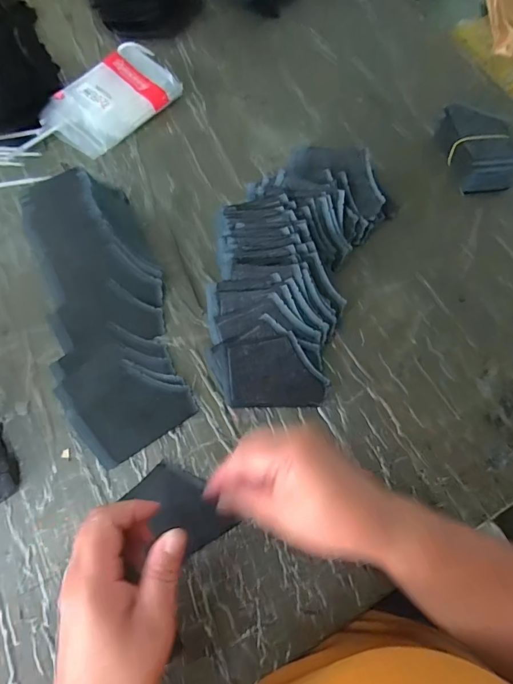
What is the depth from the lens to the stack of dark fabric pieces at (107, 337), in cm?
42.8
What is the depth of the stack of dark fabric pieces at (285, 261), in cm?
45.8
